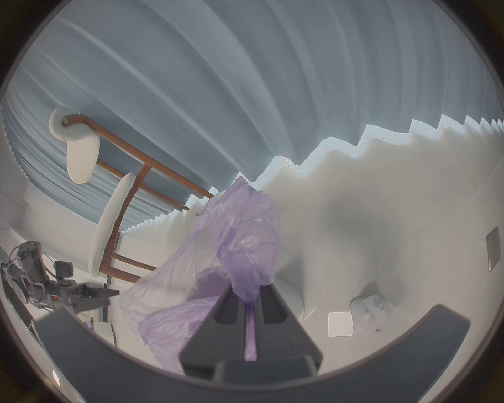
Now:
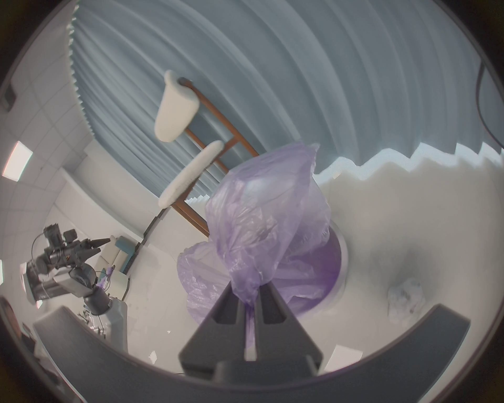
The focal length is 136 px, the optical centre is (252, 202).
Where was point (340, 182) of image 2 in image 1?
[279, 186]
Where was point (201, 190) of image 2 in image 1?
[142, 215]
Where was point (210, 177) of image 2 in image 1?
[142, 202]
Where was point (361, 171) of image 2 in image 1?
[301, 168]
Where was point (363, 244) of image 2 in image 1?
[315, 259]
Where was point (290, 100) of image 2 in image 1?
[196, 104]
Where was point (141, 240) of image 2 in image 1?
[106, 279]
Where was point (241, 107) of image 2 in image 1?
[142, 126]
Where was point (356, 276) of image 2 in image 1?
[314, 295]
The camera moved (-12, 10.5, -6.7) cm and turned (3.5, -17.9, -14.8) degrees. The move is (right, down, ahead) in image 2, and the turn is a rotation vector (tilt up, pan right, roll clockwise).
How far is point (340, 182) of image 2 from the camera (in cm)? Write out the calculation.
Same point in image 1: (279, 186)
Lens distortion: too large to triangulate
Depth ~ 52.8 cm
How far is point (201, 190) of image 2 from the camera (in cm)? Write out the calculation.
Same point in image 1: (142, 215)
Lens distortion: too large to triangulate
Depth ~ 142.1 cm
